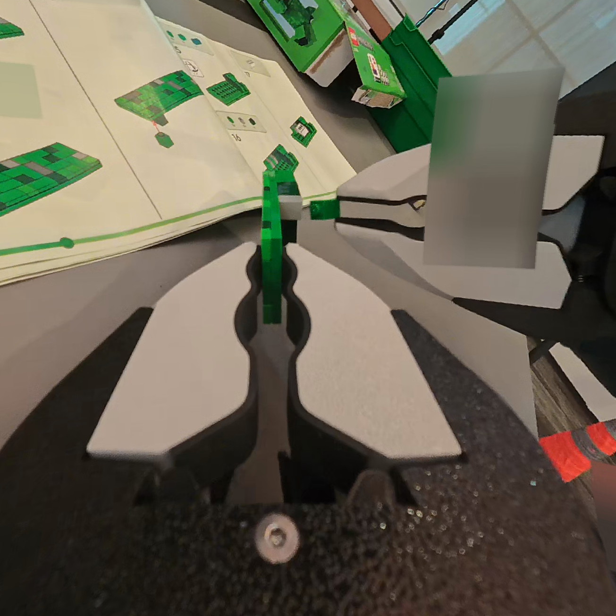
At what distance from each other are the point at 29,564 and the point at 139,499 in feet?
0.049

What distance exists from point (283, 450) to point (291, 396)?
4.09 inches

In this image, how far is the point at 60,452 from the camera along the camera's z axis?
0.062 meters

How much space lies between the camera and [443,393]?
7.9cm

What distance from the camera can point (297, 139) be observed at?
346 mm

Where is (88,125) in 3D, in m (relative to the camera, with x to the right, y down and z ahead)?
(-0.103, -0.086, 0.161)

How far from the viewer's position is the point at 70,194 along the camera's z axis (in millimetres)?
142

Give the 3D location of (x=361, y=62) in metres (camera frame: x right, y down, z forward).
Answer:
(0.061, -0.297, 0.438)

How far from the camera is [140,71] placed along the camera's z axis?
193 mm

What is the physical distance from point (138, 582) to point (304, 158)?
33.8 centimetres

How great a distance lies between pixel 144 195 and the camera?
0.168 m

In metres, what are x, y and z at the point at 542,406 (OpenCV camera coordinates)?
(1.764, 0.727, 3.206)

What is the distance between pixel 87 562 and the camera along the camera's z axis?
0.157ft

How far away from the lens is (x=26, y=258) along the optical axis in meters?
0.120

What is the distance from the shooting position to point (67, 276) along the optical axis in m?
0.129
